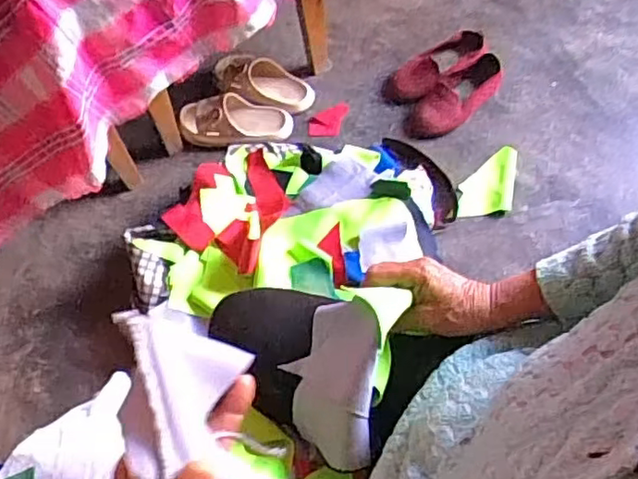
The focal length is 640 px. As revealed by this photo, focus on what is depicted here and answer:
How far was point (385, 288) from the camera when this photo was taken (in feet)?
1.837

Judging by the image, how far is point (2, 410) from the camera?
1025 millimetres

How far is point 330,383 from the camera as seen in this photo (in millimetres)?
566

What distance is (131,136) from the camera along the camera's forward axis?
130.0cm

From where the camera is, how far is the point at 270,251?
1062 millimetres

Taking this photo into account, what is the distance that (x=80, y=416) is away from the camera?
0.575 metres

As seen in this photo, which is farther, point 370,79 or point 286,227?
point 370,79

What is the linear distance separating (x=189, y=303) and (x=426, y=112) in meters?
0.595

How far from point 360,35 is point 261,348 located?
92.9cm

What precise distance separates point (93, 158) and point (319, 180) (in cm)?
37.2

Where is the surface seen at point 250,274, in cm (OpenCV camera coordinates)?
(-10.9, 5.5, 102.1)

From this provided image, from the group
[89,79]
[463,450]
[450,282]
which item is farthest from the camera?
[89,79]

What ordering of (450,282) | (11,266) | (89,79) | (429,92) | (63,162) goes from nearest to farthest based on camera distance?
(450,282)
(89,79)
(63,162)
(11,266)
(429,92)

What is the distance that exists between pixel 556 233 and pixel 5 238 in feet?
3.040

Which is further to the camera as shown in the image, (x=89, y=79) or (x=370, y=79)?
(x=370, y=79)

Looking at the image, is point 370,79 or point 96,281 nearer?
point 96,281

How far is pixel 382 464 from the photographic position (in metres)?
0.526

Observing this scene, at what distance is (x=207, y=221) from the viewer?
106.5 centimetres

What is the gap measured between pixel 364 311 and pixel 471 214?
66.1 centimetres

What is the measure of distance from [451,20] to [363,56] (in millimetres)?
206

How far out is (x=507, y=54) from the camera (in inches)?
51.41

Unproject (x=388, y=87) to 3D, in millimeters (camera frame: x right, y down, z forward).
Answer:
(140, -305, 1293)

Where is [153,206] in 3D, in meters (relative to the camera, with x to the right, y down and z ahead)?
(-0.320, -0.063, 1.240)
